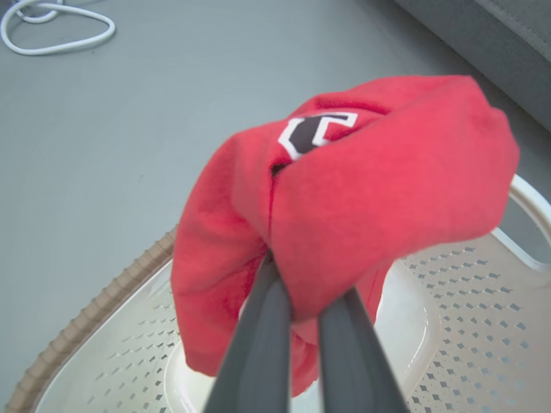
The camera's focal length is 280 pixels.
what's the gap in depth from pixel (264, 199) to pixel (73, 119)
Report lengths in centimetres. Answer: 29.0 cm.
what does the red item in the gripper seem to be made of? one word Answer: fabric
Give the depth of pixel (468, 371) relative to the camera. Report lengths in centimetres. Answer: 20.8 cm.
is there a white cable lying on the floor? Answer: Yes, there's a looped white cable on the floor.
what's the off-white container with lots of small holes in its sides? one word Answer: basket
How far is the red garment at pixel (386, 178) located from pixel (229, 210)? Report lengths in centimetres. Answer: 4.9 cm.
